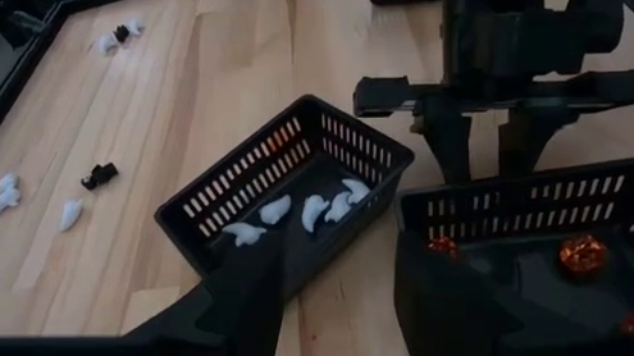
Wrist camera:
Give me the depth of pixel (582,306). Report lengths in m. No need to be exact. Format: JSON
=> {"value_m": 0.25}
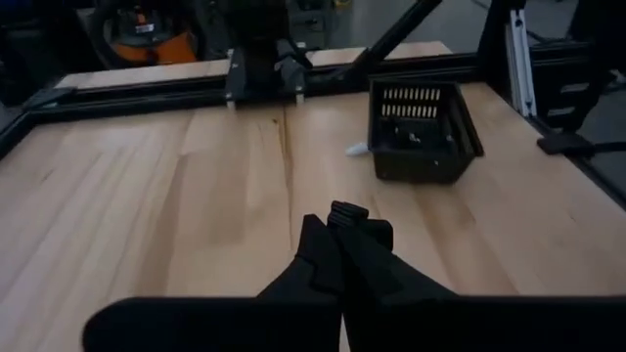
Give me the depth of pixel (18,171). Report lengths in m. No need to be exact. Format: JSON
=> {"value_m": 0.41}
